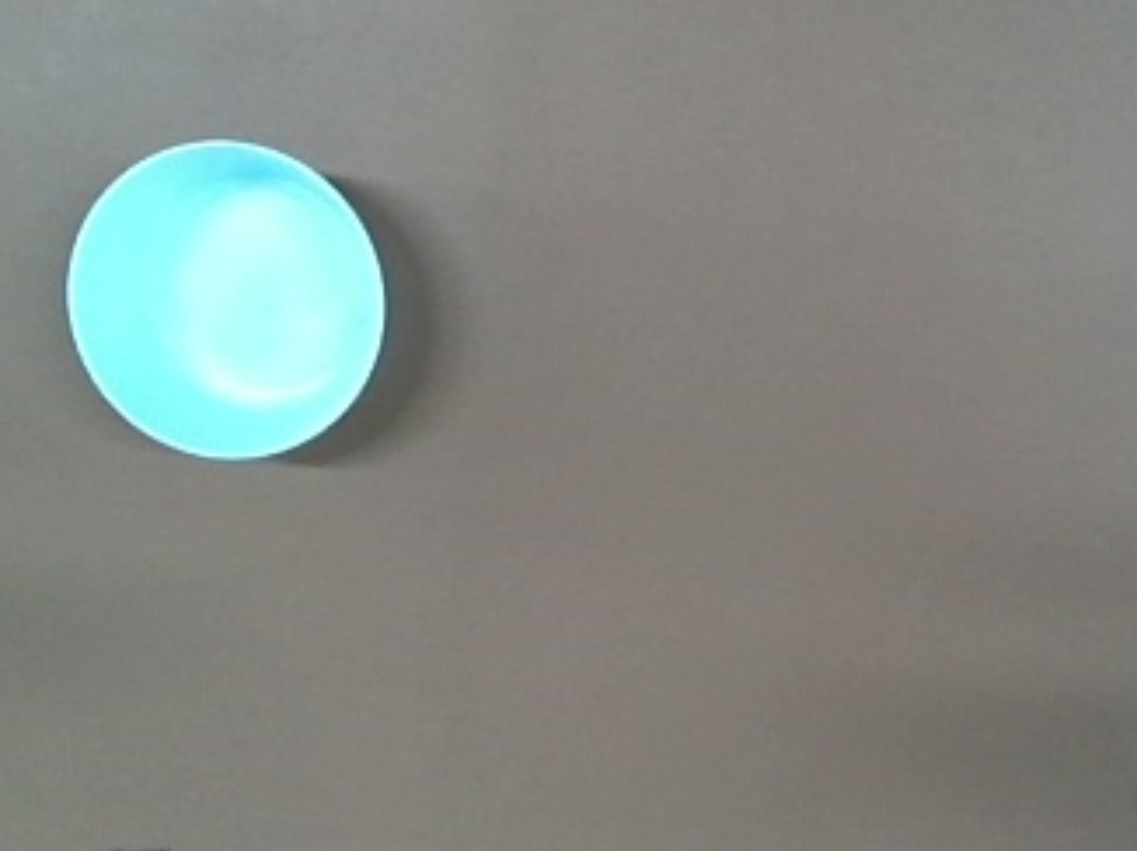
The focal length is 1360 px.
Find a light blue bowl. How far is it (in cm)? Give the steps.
Pixel: (224, 277)
Endpoints: (224, 141), (224, 458)
Size in pixels = 458 - 141 = 317 px
Actual size ≈ 12.1 cm
Distance = focal length * actual size / size in pixels = 1360 * 12.1 / 317 = 51.9 cm
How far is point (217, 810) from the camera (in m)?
0.58
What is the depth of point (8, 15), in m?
0.53
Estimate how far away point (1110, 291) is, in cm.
54.2
